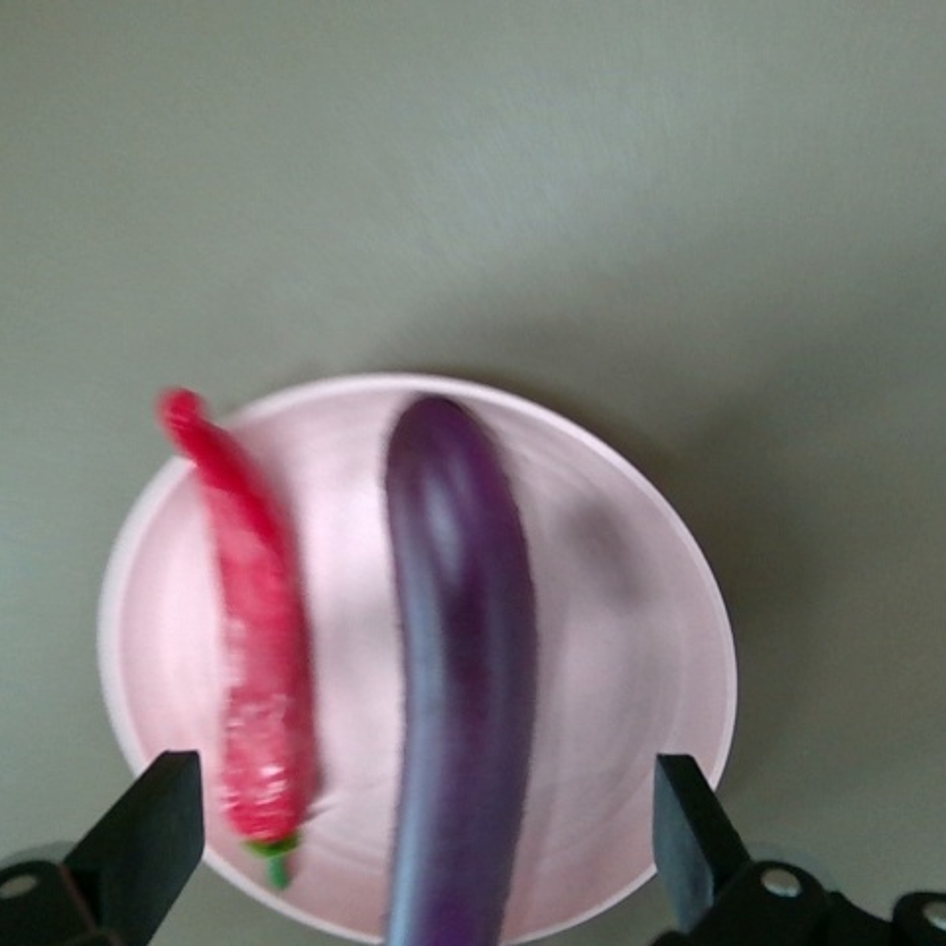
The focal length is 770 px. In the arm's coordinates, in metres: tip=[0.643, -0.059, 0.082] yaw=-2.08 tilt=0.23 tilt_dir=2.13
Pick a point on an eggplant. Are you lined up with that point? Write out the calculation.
Eggplant: at (458, 673)
Spot straight below the gripper: (459, 665)
Gap right in the picture ≈ -0.001 m
Gap up in the picture ≈ -0.003 m
Picture right, in the arm's axes = (cos(yaw), sin(yaw)) = (cos(-2.08), sin(-2.08)) = (-0.487, -0.873)
Picture up, in the arm's axes = (-sin(yaw), cos(yaw)) = (0.873, -0.487)
Move = gap right × picture right + gap up × picture up = -0.001 × (-0.487, -0.873) + (-0.003) × (0.873, -0.487) = (-0.002, 0.002) m
New position = tip + move = (0.643, -0.059) + (-0.002, 0.002) = (0.641, -0.057) m
Length of the move = √((-0.002)² + 0.002²) = 0.003 m
Lined up (within 0.02 m)? 0.003 < 0.02, so yes
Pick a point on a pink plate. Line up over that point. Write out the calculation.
Pink plate: at (631, 592)
Spot straight below the gripper: (459, 665)
Gap right in the picture ≈ 0.049 m
Gap up in the picture ≈ 0.005 m
Picture right, in the arm's axes = (cos(yaw), sin(yaw)) = (cos(-2.08), sin(-2.08)) = (-0.487, -0.873)
Picture up, in the arm's axes = (-sin(yaw), cos(yaw)) = (0.873, -0.487)
Move = gap right × picture right + gap up × picture up = 0.049 × (-0.487, -0.873) + 0.005 × (0.873, -0.487) = (-0.019, -0.045) m
New position = tip + move = (0.643, -0.059) + (-0.019, -0.045) = (0.624, -0.104) m
Length of the move = √((-0.019)² + (-0.045)²) = 0.049 m
Lined up before moving (within 0.02 m)? 0.049 ≥ 0.02, so no
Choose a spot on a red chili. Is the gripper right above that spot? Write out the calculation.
Red chili: at (251, 653)
Spot straight below the gripper: (459, 665)
Gap right in the picture ≈ -0.068 m
Gap up in the picture ≈ -0.011 m
Picture right, in the arm's axes = (cos(yaw), sin(yaw)) = (cos(-2.08), sin(-2.08)) = (-0.487, -0.873)
Picture up, in the arm's axes = (-sin(yaw), cos(yaw)) = (0.873, -0.487)
Move = gap right × picture right + gap up × picture up = -0.068 × (-0.487, -0.873) + (-0.011) × (0.873, -0.487) = (0.024, 0.065) m
New position = tip + move = (0.643, -0.059) + (0.024, 0.065) = (0.667, 0.006) m
Length of the move = √(0.024² + 0.065²) = 0.069 m
Lined up (within 0.02 m)? 0.069 ≥ 0.02, so no
